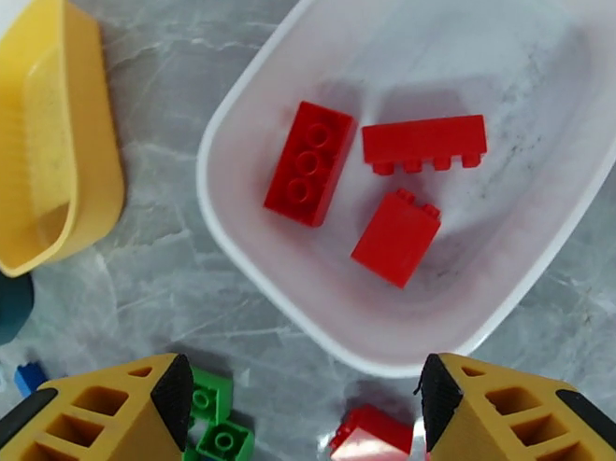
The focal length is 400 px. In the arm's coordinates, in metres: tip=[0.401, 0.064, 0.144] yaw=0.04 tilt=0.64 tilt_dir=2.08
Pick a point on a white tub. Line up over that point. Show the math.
White tub: pixel (210, 174)
Going straight down, the gripper lands at: (383, 284)
Offset right in the picture ≈ -0.076 m
Offset up in the picture ≈ 0.060 m
Picture right, in the arm's axes = (cos(yaw), sin(yaw)) = (cos(0.04), sin(0.04)) = (0.999, 0.040)
Picture up, in the arm's axes = (-sin(yaw), cos(yaw)) = (-0.040, 0.999)
Move = offset right × picture right + offset up × picture up = -0.076 × (0.999, 0.040) + 0.060 × (-0.040, 0.999) = (-0.078, 0.057) m
Goal = tip + move = (0.401, 0.064) + (-0.078, 0.057) = (0.323, 0.121) m
Distance to move = √((-0.078)² + 0.057²) = 0.097 m
Already lined up (within 0.02 m)? 0.097 ≥ 0.02, so no
